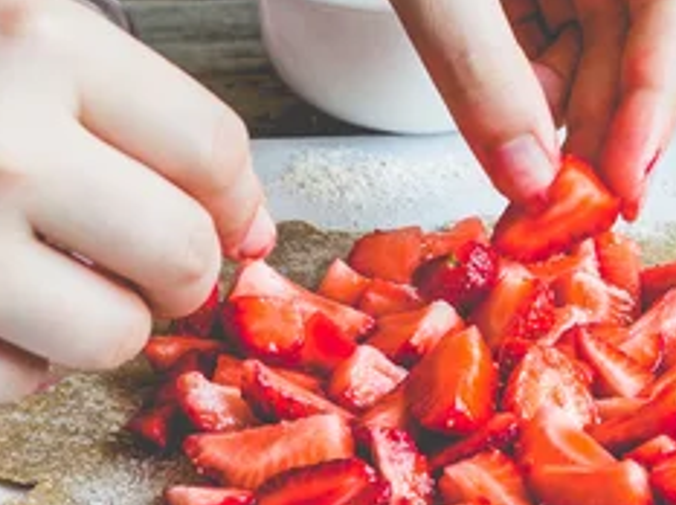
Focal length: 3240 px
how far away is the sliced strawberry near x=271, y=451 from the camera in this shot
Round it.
The sliced strawberry near x=271, y=451 sits about 34 in away.
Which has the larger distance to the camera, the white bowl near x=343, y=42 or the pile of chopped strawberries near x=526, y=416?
The white bowl is deeper.
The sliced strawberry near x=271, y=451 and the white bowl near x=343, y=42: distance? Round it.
It's about 9 in.
